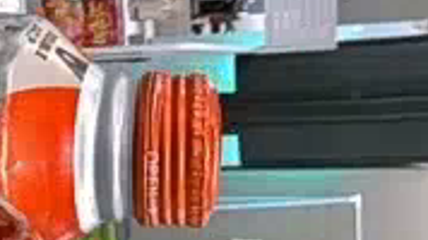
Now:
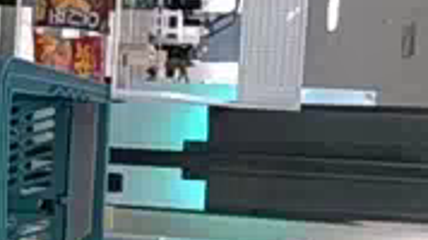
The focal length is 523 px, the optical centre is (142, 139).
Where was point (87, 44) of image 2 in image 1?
[100, 2]
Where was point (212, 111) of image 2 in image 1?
[240, 60]
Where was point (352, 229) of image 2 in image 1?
[409, 172]
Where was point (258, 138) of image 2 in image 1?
[290, 83]
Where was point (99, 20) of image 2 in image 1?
out of view
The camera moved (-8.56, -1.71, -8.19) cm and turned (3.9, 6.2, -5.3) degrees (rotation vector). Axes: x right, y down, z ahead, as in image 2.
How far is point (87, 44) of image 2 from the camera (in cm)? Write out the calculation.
Same point in image 1: (100, 2)
Lens distortion: small
Corrected for the turn = (100, 2) rotated by (-3.9, -6.2, 5.3) degrees = (55, 32)
Disparity in x = 55 − 87 = -32 px
Pixels from centre = 55 − 142 = -87 px
Depth = (focal length × move right − pixels from centre × move ahead) ÷ disparity = (523 × (-8.56) − (-87) × (-8.19)) ÷ (-32) = (-4476.88 − 712.53) ÷ (-32) = -5189.41 ÷ (-32) = 162.2 cm
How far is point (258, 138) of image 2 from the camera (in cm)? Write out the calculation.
Same point in image 1: (290, 83)
Lens distortion: small
Corrected for the turn = (290, 83) rotated by (-3.9, -6.2, 5.3) degrees = (233, 131)
Disparity in x = 233 − 258 = -25 px
Pixels from centre = 233 − 142 = 91 px
Depth = (focal length × move right − pixels from centre × move ahead) ÷ disparity = (523 × (-8.56) − 91 × (-8.19)) ÷ (-25) = (-4476.88 − (-745.29)) ÷ (-25) = -3731.59 ÷ (-25) = 149.3 cm
